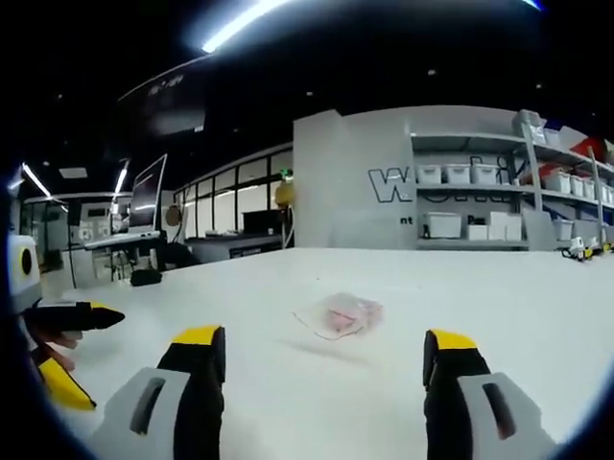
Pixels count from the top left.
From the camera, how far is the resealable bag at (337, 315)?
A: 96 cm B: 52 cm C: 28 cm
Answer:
C
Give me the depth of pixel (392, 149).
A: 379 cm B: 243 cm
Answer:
B
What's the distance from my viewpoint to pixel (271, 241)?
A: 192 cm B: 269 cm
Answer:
B
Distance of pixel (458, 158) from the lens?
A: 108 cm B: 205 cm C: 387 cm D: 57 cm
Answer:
B
